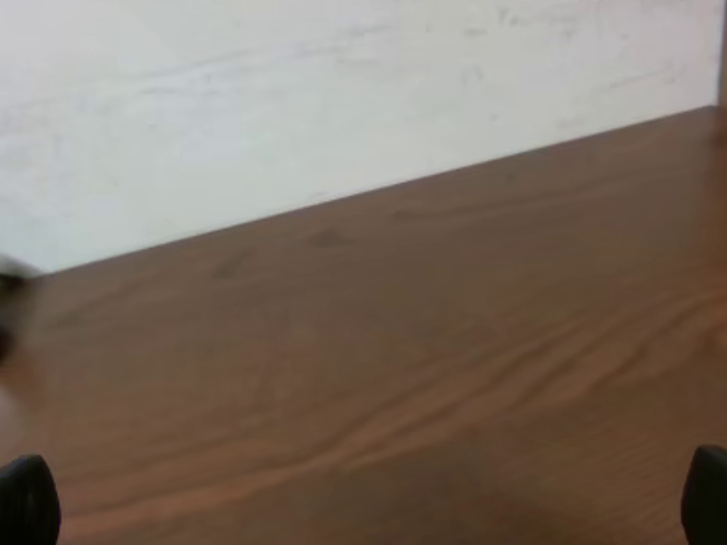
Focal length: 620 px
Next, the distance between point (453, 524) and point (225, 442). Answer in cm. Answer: roughly 14.2 cm
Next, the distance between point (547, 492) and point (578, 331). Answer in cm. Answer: roughly 13.2 cm
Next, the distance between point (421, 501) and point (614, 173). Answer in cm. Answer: roughly 41.2 cm
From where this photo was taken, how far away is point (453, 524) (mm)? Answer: 287 mm.
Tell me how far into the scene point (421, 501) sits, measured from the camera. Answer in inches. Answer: Around 11.8 in.
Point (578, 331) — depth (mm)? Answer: The depth is 395 mm.
